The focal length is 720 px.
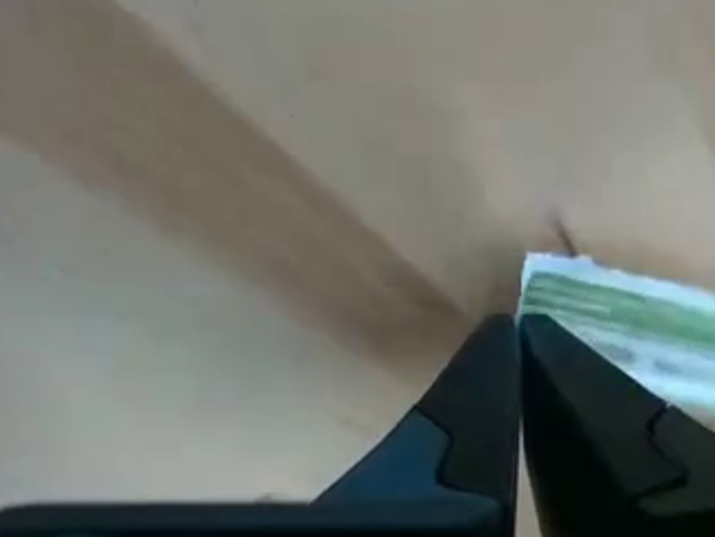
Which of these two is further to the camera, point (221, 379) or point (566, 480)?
point (221, 379)

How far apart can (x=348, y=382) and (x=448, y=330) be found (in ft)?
0.055

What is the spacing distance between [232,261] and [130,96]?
0.024m

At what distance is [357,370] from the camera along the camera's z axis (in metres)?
0.109

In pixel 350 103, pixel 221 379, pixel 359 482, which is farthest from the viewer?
pixel 221 379

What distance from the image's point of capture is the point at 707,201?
0.105 metres

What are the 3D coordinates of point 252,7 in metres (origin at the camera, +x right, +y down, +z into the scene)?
(-0.011, -0.027, 0.077)

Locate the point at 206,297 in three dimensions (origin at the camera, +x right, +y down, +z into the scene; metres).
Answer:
(-0.019, 0.004, 0.096)

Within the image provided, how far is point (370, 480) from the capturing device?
6.3 centimetres

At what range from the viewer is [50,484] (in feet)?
0.358

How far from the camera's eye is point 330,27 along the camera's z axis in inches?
3.12

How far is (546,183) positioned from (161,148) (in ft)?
0.161

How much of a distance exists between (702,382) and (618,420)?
0.072 metres

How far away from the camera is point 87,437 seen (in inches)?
4.17

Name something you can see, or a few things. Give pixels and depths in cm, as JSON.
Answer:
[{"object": "green-and-white packet", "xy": [651, 335], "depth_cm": 12.0}]

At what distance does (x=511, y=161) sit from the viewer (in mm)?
94

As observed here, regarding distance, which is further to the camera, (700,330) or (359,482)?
(700,330)

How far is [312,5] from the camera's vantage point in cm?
7.8
